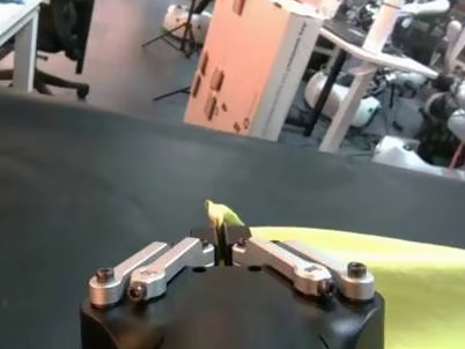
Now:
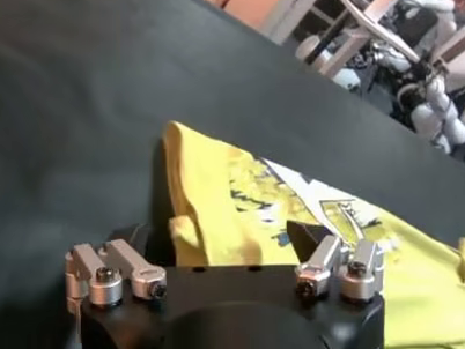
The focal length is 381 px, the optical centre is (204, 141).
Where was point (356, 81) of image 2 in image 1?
[376, 104]
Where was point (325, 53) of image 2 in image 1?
[336, 88]
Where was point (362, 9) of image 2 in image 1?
[360, 45]
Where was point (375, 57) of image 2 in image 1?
[387, 78]
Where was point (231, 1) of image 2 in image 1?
[227, 79]
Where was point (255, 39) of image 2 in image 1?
[261, 154]
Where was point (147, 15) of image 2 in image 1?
[128, 192]
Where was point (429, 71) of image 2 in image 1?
[452, 80]
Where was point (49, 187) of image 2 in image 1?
out of view
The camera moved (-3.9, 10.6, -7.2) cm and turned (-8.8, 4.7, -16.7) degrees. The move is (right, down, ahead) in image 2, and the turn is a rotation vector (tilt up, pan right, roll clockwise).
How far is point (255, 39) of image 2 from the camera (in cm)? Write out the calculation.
Match in image 1: (261, 154)
Lens distortion: small
With the camera's turn undone = (261, 154) rotated by (8.8, -4.7, 16.7) degrees = (232, 108)
Parallax in y = 108 - 39 = 69 px
Pixels from centre = 108 - 141 = -33 px
Depth = (focal length * move down - pixels from centre * move ahead) / parallax = (381 * 10.6 - (-33) * (-7.2)) / 69 = (4038.6 - 237.6) / 69 = 3801 / 69 = 55.1 cm
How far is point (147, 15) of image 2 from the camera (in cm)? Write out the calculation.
Match in image 1: (128, 192)
Lens distortion: small
With the camera's turn undone = (128, 192) rotated by (8.8, -4.7, 16.7) degrees = (92, 105)
Parallax in y = 105 - 15 = 90 px
Pixels from centre = 105 - 141 = -36 px
Depth = (focal length * move down - pixels from centre * move ahead) / parallax = (381 * 10.6 - (-36) * (-7.2)) / 90 = (4038.6 - 259.2) / 90 = 3779.4 / 90 = 42.0 cm
